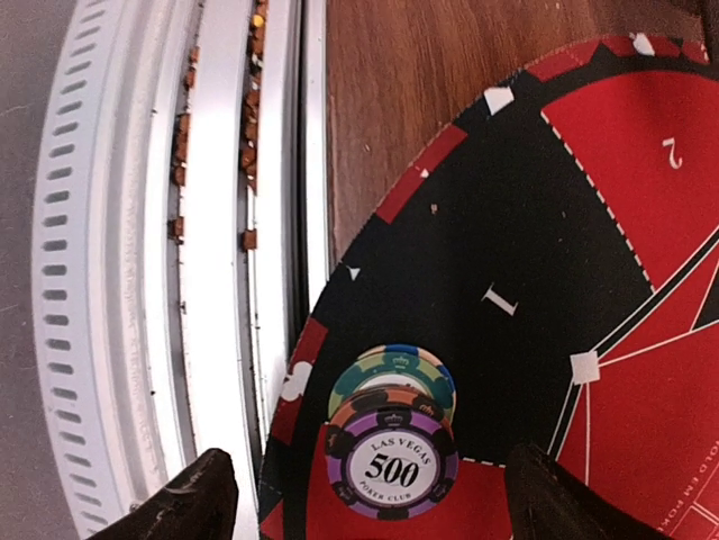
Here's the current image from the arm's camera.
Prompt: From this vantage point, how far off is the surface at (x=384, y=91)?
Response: 0.134m

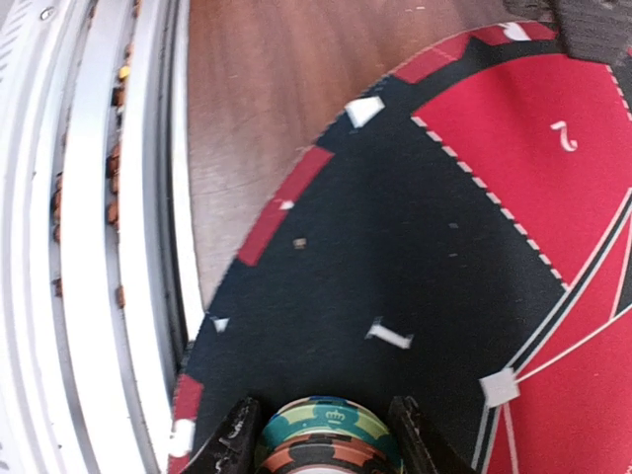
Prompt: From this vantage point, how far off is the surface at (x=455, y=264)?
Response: 0.102m

